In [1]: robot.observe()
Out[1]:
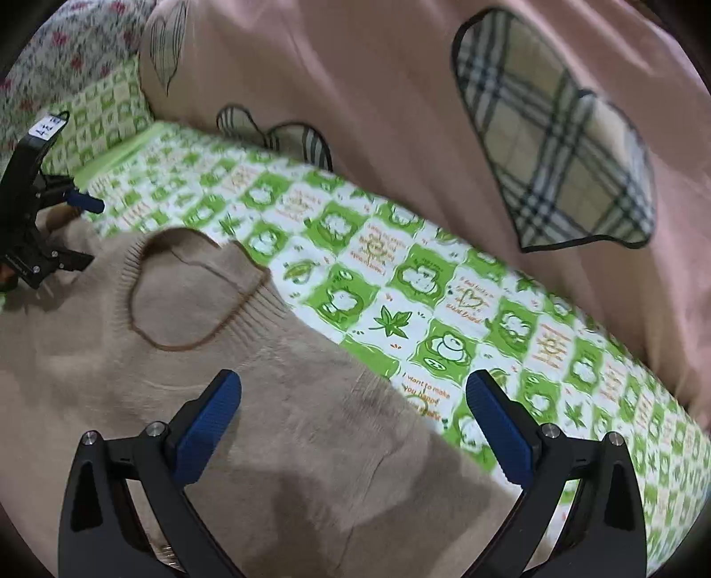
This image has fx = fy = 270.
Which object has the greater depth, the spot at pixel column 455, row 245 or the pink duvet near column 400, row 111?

The spot at pixel column 455, row 245.

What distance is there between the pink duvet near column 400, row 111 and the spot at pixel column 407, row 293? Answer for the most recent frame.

13.9 centimeters.

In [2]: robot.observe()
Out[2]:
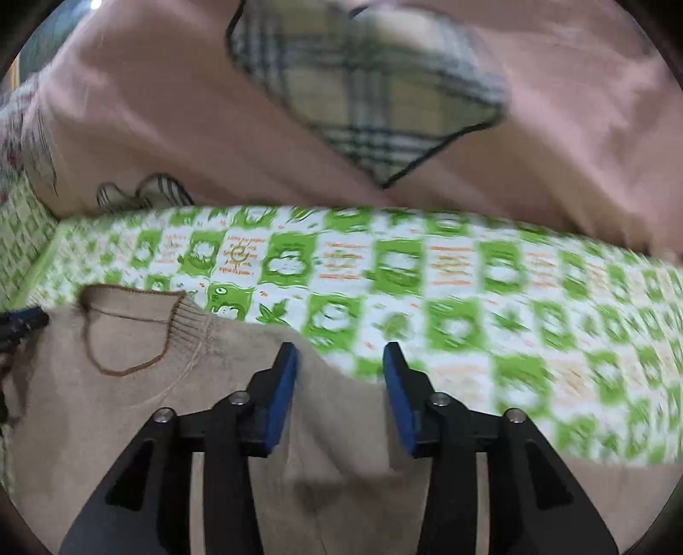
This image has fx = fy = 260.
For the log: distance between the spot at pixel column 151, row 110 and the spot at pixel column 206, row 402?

22.7 centimeters.

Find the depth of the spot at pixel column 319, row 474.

9.6 centimeters.

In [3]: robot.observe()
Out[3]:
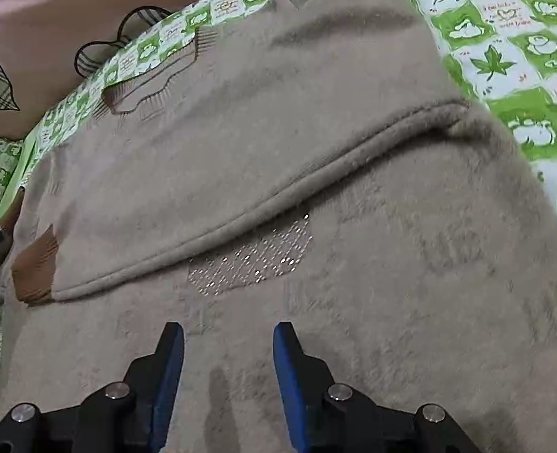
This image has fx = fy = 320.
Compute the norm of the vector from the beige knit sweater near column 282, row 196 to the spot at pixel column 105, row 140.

24.3 centimeters.

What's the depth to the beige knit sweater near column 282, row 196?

15.8 centimeters.

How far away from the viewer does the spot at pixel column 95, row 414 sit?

5.8 centimeters.

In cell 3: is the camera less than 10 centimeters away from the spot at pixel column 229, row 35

No.

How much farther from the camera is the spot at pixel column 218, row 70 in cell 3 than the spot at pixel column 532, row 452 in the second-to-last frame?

19.5 centimeters.

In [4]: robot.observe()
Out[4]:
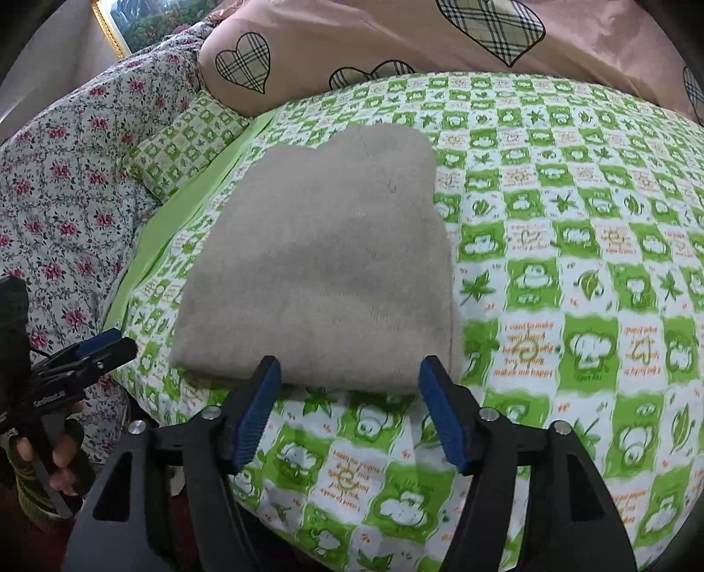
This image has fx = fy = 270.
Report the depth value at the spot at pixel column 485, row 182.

24.1 centimeters.

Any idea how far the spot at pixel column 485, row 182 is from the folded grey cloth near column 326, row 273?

19.7 centimeters.

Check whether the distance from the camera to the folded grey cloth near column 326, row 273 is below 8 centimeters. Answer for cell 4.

No.

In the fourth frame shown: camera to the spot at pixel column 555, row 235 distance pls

16.3 centimeters.

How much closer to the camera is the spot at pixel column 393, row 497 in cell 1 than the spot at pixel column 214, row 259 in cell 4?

10.4 centimeters.

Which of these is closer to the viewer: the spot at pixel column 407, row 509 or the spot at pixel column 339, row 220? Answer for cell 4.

The spot at pixel column 407, row 509.

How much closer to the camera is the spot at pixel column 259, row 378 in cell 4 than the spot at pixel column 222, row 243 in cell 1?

11.0 centimeters.

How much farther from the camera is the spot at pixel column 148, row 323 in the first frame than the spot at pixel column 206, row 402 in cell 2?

4.4 centimeters.

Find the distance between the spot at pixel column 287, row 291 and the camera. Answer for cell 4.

18.4 centimeters.

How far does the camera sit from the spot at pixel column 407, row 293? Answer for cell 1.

19.5 centimeters.

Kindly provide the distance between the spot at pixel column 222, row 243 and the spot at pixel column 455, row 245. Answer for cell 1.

19.7 centimeters.

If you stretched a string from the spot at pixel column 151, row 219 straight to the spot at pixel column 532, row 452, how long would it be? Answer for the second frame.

27.5 centimeters.

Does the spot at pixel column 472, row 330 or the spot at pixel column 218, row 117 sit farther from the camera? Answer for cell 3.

The spot at pixel column 218, row 117.

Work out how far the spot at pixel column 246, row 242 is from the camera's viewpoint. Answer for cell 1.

21.2 centimeters.

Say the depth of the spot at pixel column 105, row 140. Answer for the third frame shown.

29.7 centimeters.

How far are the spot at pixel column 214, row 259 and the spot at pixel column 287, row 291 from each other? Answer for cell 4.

9.3 centimeters.

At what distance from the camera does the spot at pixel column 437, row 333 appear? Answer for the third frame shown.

9.6 centimeters.

